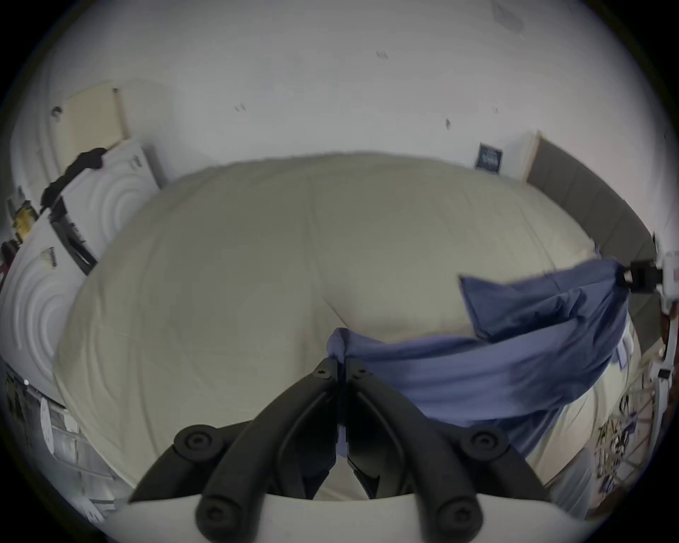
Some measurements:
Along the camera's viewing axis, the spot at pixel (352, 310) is 29.0 centimetres out.
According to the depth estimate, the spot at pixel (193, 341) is 25.1 centimetres from the camera.
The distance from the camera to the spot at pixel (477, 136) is 73.0 centimetres.
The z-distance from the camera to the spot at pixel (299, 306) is 29.4 centimetres.
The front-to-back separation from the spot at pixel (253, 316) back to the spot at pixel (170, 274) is 5.5 centimetres.
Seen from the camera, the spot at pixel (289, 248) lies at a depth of 37.3 centimetres.
